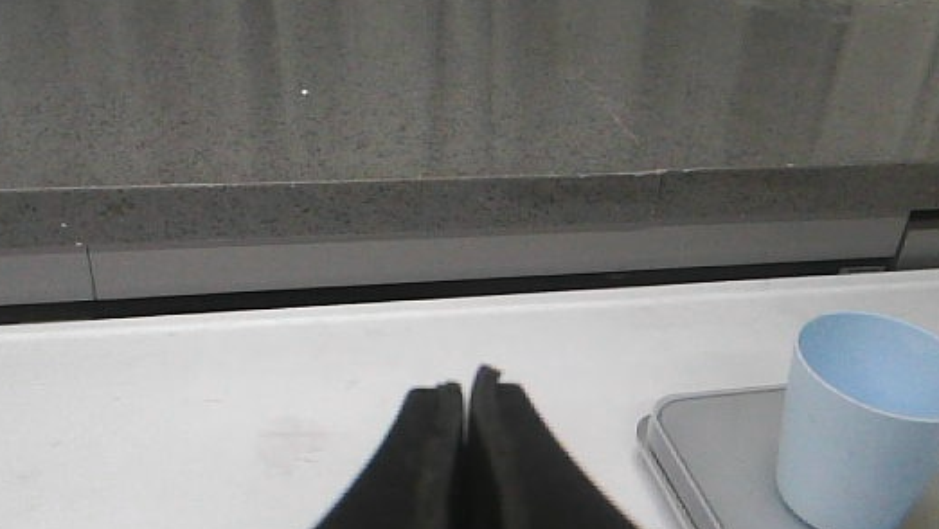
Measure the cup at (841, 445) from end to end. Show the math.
True size ≈ 10.1 cm
Edges: (798, 515), (916, 325)
Apparent size = √((916 - 798)² + (515 - 325)²) = 224 px
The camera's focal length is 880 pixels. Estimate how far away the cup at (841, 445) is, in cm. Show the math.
Distance from the camera = focal length · true size / apparent size = 880 · 10.1 / 224 = 39.7 cm
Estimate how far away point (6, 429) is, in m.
0.48
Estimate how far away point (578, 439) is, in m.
0.50
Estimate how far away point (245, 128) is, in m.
0.61
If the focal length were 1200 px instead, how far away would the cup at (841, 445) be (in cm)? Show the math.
Distance from the camera = focal length · true size / apparent size = 1200 · 10.1 / 224 = 54.1 cm
